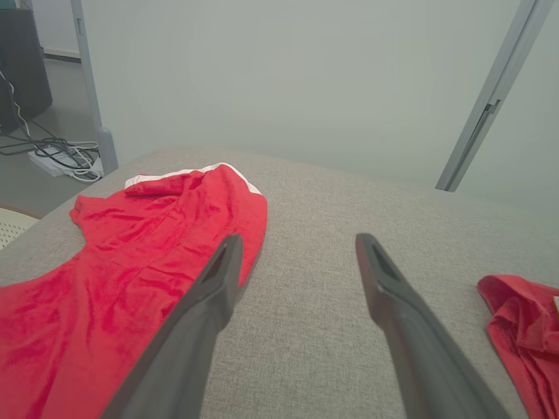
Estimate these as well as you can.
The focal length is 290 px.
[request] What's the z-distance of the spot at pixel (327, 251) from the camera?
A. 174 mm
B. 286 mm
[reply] B
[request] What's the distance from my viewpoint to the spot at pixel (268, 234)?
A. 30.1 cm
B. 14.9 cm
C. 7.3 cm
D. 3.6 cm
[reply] A
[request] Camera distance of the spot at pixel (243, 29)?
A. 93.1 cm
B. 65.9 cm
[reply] B
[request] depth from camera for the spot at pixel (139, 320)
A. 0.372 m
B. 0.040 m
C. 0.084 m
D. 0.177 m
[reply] D
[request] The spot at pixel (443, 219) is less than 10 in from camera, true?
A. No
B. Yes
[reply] A
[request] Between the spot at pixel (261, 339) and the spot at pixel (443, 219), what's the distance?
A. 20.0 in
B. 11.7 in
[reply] B
